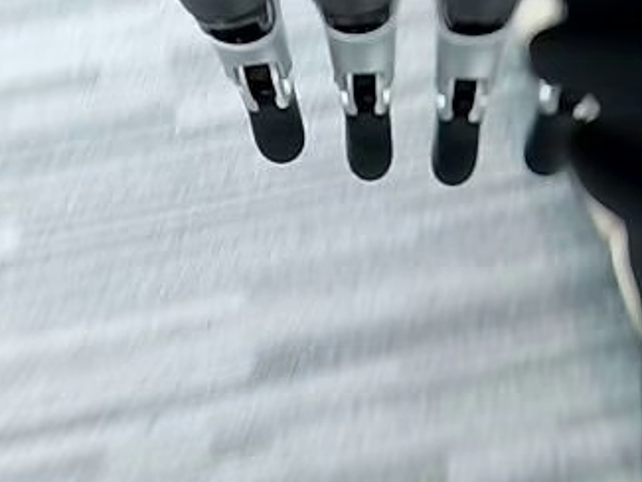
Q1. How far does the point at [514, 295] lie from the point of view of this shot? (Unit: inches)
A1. 21.9 inches

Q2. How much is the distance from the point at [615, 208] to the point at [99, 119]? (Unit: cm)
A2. 73.8 centimetres

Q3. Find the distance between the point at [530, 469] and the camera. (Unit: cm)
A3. 48.4 centimetres

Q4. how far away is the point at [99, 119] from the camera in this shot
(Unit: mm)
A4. 737 millimetres

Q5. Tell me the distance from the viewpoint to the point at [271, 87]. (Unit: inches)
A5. 6.9 inches

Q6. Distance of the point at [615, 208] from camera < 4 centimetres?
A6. No

